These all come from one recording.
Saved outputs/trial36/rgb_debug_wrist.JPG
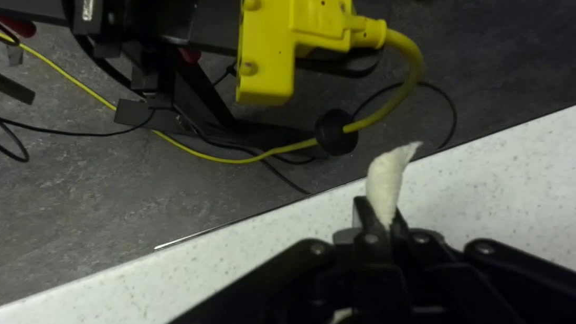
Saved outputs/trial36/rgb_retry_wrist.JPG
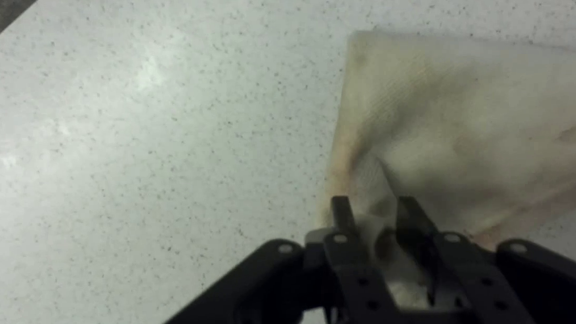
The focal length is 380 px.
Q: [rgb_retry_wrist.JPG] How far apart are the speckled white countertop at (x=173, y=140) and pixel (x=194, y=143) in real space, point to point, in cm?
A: Best guess: 1.3 centimetres.
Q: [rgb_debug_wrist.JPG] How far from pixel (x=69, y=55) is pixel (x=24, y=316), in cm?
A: approx 126.9 centimetres
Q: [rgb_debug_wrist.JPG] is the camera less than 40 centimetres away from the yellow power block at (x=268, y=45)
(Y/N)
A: Y.
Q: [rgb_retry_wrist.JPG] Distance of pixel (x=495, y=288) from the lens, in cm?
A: It's roughly 9.2 centimetres from the lens.
